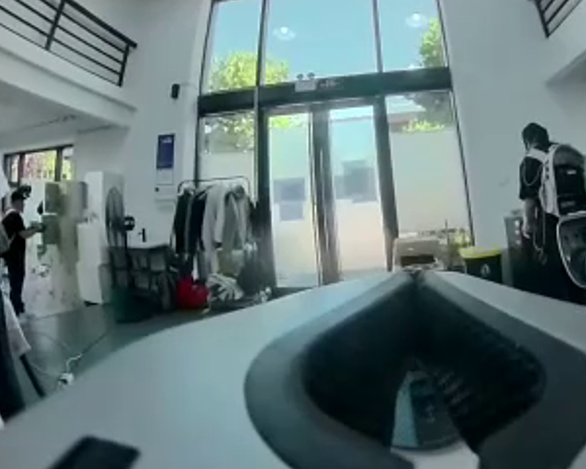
How far off is pixel 374,141 from whoever took this picture in metres? A rough figure will do.
=> Pixel 374,141 sits about 4.0 m away.
For pixel 252,14 and pixel 497,239, whose distance to the camera is larger?
=> Pixel 252,14.
What's the length of the vector from pixel 178,323 to pixel 206,268 in metres? A rough figure will do.
=> Looks like 0.9 m.
Depth reading at pixel 206,268 in metres? A rough figure will do.
=> It's 4.7 m away.
How far from the camera would you say pixel 270,159 is in metres? A rough figure will do.
=> The depth is 4.6 m.
Camera distance of pixel 221,233 in metres? A rough figure will do.
=> 4.1 m or so.
